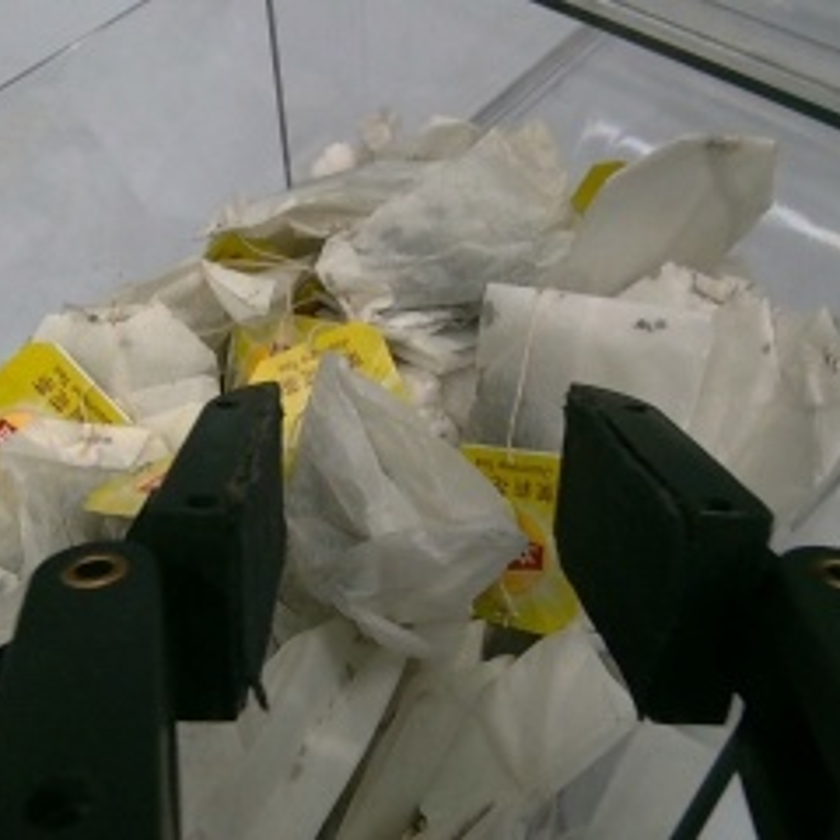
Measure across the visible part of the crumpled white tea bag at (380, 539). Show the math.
Real size ≈ 2.9 cm
Endpoints: (341, 618), (432, 436)
Size in the image = √((432 - 341)² + (618 - 436)²) = 203 px
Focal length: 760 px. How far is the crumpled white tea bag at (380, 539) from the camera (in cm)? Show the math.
Depth = focal length · real size / size in the image = 760 · 2.9 / 203 = 10.9 cm
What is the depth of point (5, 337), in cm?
23.2
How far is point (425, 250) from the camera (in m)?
0.155
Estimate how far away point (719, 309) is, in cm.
13.1
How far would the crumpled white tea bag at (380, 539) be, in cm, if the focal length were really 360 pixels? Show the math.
Depth = focal length · real size / size in the image = 360 · 2.9 / 203 = 5.1 cm
